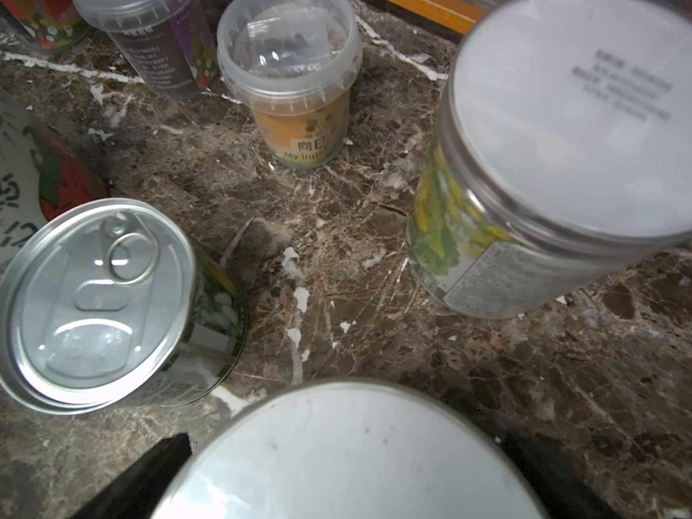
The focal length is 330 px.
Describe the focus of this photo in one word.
Soft
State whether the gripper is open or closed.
Open, with its dark fingers apart
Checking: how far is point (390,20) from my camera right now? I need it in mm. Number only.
244
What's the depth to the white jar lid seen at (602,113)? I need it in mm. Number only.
90
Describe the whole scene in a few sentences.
Several food-style containers stand on a brown, marble-patterned surface with pale veins. A metal can with a pull tab is on the left, small plastic cups with translucent lids are near the top, and a large white-lidded jar is on the right. A rounded white object fills the bottom centre, with dark gripper parts on either side of it.
